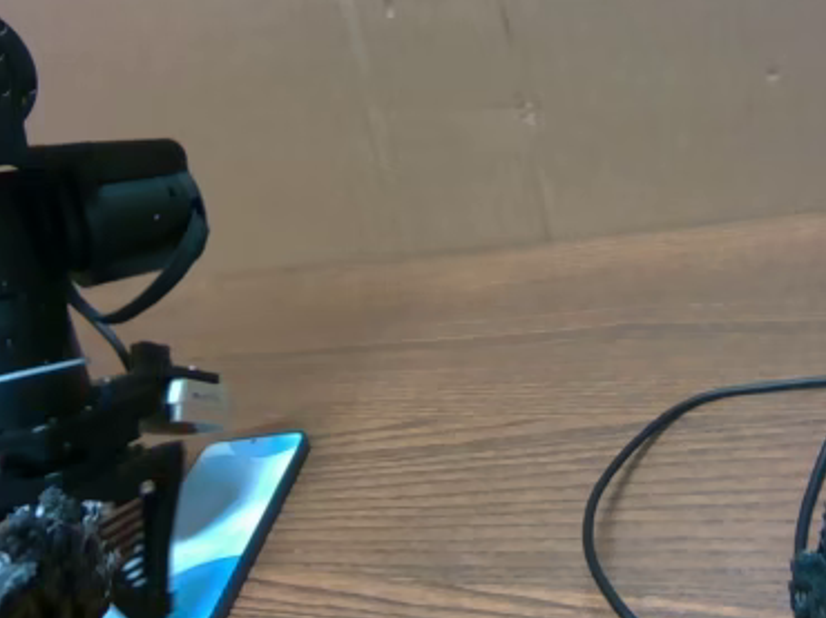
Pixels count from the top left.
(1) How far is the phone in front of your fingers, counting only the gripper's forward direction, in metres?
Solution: Around 0.265 meters.
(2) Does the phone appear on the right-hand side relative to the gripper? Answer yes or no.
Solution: No.
